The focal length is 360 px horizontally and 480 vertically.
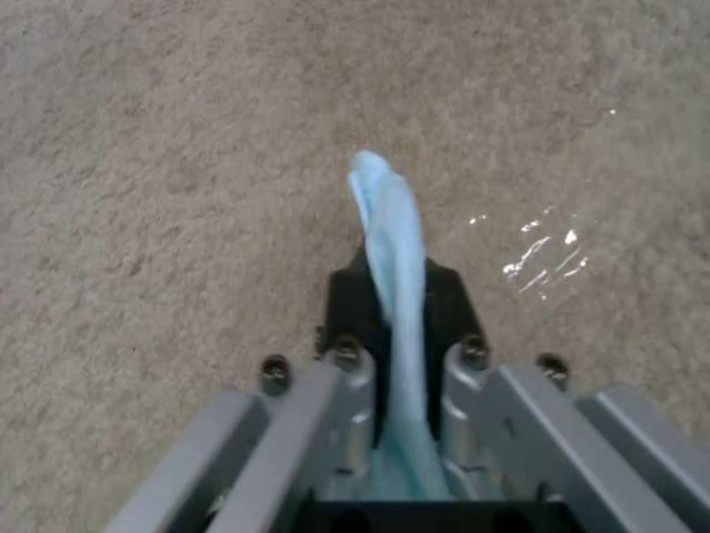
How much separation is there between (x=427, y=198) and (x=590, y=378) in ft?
0.255

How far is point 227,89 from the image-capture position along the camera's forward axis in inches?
8.40

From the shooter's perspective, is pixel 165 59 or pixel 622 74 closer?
pixel 622 74

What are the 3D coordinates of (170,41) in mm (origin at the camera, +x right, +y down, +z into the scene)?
(-128, -116, 247)

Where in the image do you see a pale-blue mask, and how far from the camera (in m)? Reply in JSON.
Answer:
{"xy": [391, 244], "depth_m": 0.114}

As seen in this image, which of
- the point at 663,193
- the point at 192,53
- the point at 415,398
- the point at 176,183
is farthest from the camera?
the point at 192,53

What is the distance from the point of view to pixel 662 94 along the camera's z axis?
15.3 cm

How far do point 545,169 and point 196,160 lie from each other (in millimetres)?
171

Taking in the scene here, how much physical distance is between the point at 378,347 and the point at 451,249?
62 millimetres

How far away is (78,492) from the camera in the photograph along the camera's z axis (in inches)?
5.13

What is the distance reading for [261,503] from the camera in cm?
5.4

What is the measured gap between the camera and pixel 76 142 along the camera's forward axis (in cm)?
22.0

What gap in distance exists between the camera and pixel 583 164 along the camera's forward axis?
0.147 metres

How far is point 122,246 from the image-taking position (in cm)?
17.7

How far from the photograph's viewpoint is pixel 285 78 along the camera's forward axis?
0.681ft

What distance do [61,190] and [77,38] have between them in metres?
0.127

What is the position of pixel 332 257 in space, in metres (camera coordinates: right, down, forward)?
(-0.010, -0.003, 0.153)

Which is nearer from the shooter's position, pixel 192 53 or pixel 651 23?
pixel 651 23
